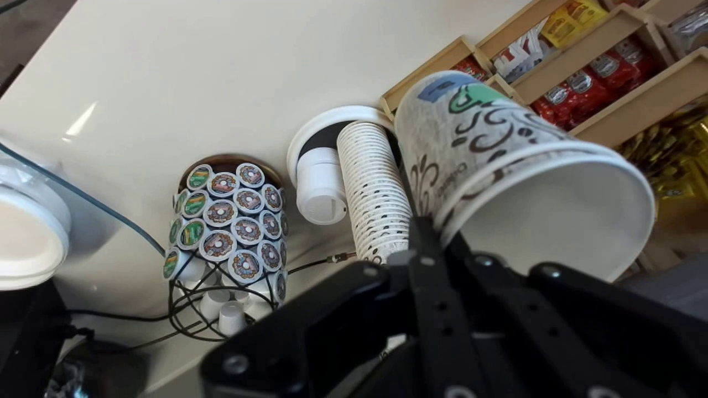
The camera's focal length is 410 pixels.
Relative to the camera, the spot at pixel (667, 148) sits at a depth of 444 millimeters.
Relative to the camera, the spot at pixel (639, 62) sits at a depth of 507 millimeters.
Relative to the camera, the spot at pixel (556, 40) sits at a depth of 565 millimeters.
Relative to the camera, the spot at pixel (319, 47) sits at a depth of 614 millimeters.
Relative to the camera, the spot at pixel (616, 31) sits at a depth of 499 millimeters.
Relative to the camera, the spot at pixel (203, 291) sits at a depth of 589 millimeters.
